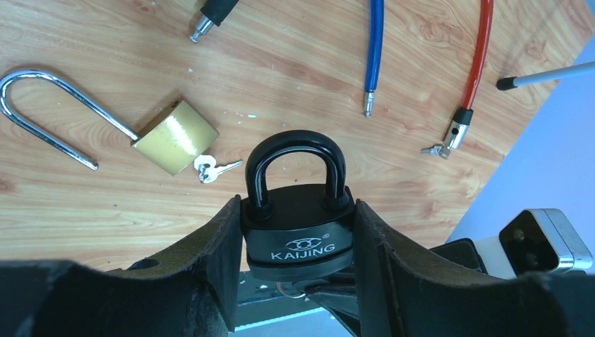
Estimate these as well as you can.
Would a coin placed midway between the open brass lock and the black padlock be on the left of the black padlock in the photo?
yes

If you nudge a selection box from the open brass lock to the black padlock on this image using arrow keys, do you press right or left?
right

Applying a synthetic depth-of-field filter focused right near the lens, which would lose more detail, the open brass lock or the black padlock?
the open brass lock

